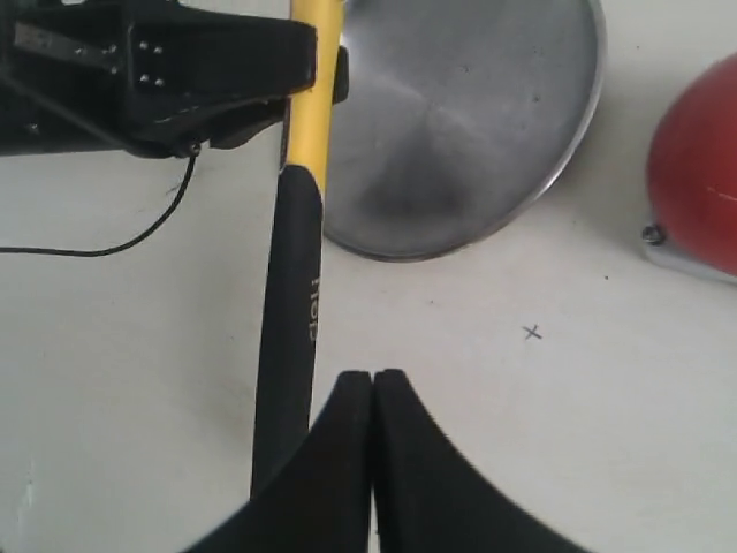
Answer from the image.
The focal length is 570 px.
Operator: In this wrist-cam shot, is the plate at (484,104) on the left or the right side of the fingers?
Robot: right
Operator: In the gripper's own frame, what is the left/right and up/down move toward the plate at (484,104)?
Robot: right 66 millimetres, up 42 millimetres
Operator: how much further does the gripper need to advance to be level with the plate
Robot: ~224 millimetres
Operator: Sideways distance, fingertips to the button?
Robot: right 114 millimetres
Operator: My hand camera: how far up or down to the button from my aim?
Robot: up 31 millimetres
